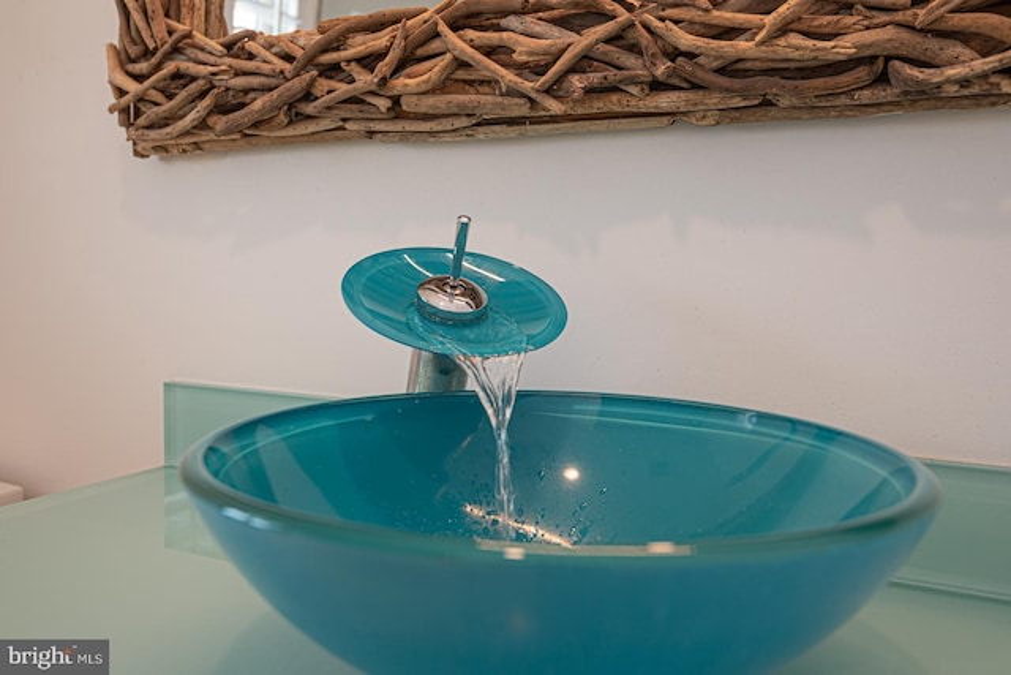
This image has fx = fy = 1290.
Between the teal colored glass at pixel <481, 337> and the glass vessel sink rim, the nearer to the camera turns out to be the glass vessel sink rim.
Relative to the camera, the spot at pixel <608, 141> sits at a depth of 110.8cm.
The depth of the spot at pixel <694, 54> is 102.4cm.
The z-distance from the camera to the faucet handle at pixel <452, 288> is 101.0cm.
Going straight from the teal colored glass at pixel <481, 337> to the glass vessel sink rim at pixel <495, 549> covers 37.2cm.
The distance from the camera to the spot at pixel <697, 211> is 108.1cm.
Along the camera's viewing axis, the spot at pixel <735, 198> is 106.6cm out.
